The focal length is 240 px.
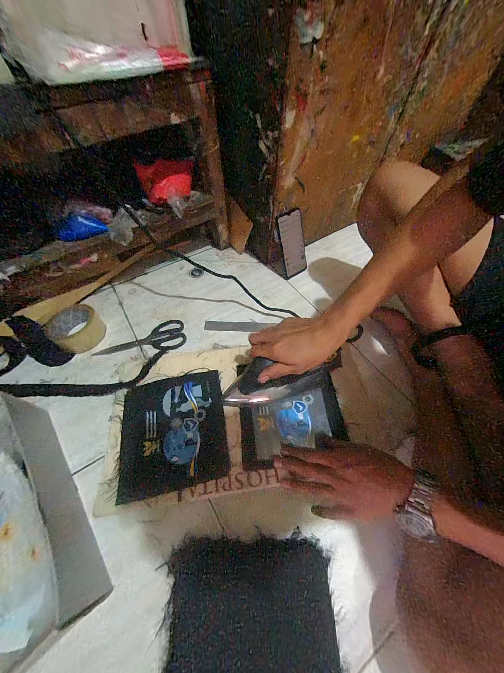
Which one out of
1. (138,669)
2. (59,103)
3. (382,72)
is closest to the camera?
(138,669)

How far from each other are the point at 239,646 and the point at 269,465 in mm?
186

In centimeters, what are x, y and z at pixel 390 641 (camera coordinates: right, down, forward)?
(16.9, 37.1, 28.7)

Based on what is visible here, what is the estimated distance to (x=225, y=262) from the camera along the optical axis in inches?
25.59

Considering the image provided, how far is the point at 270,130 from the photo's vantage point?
411 millimetres

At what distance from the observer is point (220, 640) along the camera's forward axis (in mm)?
273

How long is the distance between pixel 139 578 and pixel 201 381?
0.274 meters

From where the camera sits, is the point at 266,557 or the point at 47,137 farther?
the point at 47,137

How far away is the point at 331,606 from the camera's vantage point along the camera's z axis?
0.285 meters

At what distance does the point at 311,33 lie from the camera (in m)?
0.321

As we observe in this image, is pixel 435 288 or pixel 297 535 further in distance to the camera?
pixel 435 288

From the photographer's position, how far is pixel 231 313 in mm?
559

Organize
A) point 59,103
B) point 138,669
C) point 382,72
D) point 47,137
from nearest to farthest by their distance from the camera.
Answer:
point 138,669 < point 59,103 < point 47,137 < point 382,72

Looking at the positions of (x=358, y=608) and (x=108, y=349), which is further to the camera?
(x=108, y=349)

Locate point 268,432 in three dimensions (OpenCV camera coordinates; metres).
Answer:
(0.028, 0.160, 0.396)

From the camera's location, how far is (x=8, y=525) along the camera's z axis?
11.61 inches

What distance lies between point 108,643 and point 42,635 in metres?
0.072

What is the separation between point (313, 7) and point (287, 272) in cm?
40.1

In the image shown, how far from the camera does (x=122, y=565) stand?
0.317 metres

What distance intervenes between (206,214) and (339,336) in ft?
1.465

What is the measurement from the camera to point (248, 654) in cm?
26.5

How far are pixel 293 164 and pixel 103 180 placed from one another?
363 millimetres

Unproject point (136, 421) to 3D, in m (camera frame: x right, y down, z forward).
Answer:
(-0.196, 0.144, 0.402)
